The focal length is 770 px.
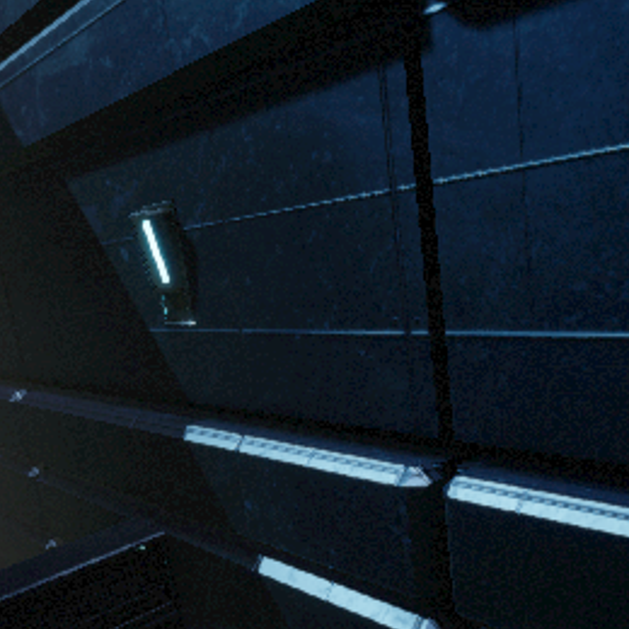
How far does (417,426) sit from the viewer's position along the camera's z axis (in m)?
4.42

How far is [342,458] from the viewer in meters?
4.70

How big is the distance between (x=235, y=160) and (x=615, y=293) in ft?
8.46

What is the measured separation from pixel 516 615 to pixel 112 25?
452 centimetres

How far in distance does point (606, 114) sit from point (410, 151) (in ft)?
3.24

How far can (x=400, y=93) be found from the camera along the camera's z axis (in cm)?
415

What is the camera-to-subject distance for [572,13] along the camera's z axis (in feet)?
11.4

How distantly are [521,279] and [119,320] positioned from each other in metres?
3.95

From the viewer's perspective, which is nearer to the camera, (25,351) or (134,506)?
(134,506)

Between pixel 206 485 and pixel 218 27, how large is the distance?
10.2ft

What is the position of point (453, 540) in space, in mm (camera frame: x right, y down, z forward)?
(721, 1206, 4078)

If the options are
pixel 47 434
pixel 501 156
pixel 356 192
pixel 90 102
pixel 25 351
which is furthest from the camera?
pixel 25 351

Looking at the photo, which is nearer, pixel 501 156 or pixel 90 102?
pixel 501 156

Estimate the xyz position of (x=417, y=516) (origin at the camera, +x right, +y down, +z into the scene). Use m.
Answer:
(0.56, 1.14, 4.29)

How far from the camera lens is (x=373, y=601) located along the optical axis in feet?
15.5

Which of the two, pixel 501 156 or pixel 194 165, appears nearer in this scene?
pixel 501 156

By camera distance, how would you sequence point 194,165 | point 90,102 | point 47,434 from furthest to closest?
point 47,434 > point 90,102 > point 194,165

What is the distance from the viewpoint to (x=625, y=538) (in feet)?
11.1

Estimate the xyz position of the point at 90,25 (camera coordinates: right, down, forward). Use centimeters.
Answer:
(-162, -201, 573)

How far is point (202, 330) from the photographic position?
5812 millimetres

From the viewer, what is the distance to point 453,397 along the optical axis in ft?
13.8

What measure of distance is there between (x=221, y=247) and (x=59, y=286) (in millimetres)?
2783

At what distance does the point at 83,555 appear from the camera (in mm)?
6032
